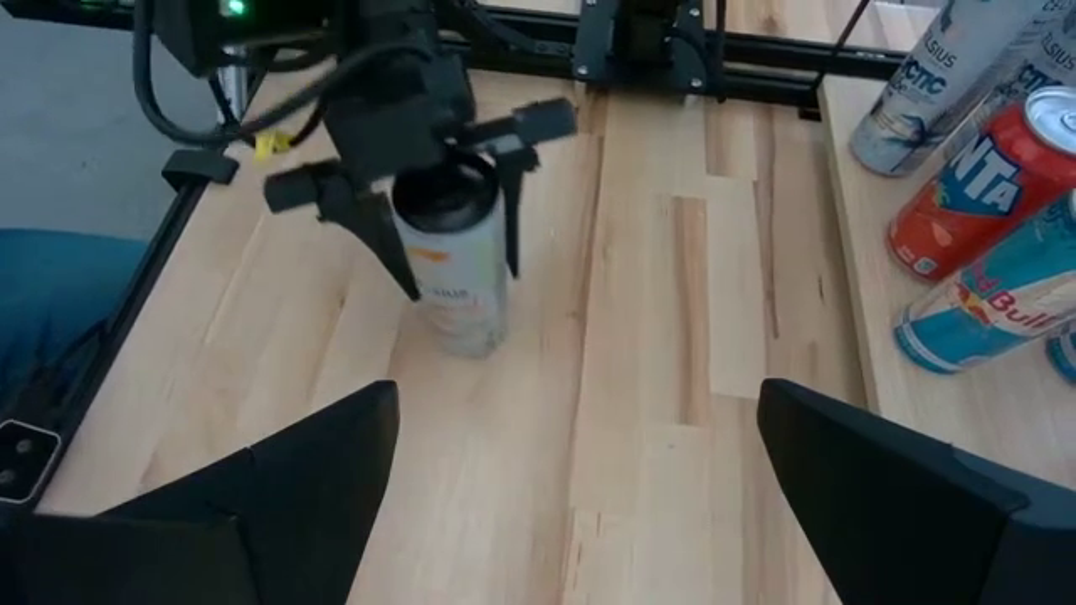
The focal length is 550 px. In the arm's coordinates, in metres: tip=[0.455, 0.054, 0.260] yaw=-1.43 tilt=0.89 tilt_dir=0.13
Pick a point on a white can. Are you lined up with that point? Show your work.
White can: pixel (453, 264)
Spot straight below the gripper: (541, 551)
Error right in the picture ≈ -0.051 m
Error up in the picture ≈ 0.127 m
Picture right, in the arm's axes = (cos(yaw), sin(yaw)) = (cos(-1.43), sin(-1.43)) = (0.140, -0.990)
Picture up, in the arm's axes = (-sin(yaw), cos(yaw)) = (0.990, 0.140)
Move = error right × picture right + error up × picture up = -0.051 × (0.140, -0.990) + 0.127 × (0.990, 0.140) = (0.119, 0.068) m
Target = tip + move = (0.455, 0.054) + (0.119, 0.068) = (0.574, 0.122) m
Length of the move = √(0.119² + 0.068²) = 0.137 m
Lined up (within 0.02 m)? 0.137 ≥ 0.02, so no
